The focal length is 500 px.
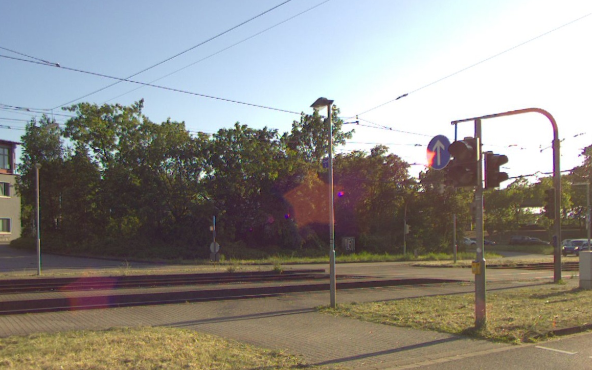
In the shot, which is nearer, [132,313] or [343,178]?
[132,313]

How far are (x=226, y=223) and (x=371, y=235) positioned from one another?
17.9m

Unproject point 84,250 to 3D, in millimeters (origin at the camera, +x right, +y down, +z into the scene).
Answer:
(-17367, 5050, 39301)

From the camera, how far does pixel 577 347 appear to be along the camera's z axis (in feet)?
24.0

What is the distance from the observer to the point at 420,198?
62.0 meters

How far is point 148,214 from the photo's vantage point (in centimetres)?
4082

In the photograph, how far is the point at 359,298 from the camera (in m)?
11.7

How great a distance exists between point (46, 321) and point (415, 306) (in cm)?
714

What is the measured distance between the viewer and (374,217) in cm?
5778

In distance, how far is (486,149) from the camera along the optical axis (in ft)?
29.5

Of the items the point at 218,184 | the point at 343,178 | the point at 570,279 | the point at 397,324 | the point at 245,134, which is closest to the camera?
the point at 397,324

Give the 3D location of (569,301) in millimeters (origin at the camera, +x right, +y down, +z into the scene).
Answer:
(6063, 2544, 12006)

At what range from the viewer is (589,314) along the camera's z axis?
32.8 ft

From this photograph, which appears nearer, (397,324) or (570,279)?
(397,324)

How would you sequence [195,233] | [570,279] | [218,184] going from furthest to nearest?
[218,184], [195,233], [570,279]

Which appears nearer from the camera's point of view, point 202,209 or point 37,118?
point 202,209

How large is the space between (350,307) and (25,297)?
311 inches

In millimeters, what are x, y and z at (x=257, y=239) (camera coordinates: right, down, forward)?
(-3805, 5139, 49000)

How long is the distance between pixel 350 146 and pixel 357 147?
8.41 feet

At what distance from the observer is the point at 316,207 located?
173 ft

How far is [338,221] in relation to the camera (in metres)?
54.6

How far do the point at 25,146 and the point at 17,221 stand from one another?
20.7m

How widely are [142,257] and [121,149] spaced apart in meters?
19.9
